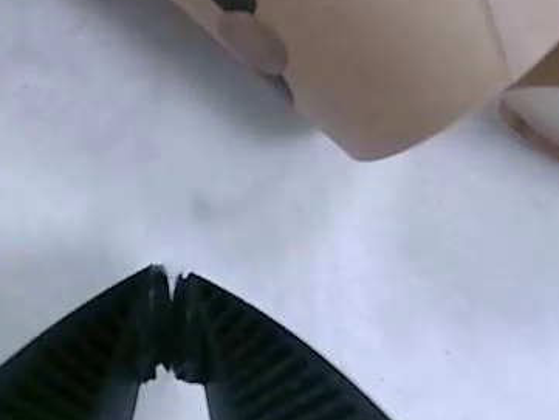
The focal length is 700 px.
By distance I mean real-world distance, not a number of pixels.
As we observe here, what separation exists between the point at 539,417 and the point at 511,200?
4.8cm

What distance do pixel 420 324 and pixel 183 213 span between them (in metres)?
0.057

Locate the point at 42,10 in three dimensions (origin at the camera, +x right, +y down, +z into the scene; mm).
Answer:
(-49, -41, 141)

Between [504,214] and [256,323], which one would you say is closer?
[256,323]

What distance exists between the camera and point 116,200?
0.142m

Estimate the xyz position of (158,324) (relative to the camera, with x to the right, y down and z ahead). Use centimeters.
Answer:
(-2.1, 2.0, 12.0)

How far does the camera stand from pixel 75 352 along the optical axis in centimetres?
10.3

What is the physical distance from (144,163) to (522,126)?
0.259 feet

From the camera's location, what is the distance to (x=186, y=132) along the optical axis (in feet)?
0.481

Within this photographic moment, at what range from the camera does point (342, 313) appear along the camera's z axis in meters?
0.153

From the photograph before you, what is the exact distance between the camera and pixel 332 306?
15.2 centimetres

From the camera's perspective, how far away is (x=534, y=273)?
16.4 centimetres

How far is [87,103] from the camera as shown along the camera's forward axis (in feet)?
0.465

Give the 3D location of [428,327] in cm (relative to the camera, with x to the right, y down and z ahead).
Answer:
(3.2, 2.5, 15.7)

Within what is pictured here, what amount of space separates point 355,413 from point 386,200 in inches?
2.71

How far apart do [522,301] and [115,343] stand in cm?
9.6

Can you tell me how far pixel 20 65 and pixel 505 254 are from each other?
0.112 m

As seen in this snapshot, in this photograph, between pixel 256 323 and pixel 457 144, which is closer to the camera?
pixel 256 323

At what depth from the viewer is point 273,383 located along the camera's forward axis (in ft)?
0.329

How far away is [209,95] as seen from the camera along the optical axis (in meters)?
0.148
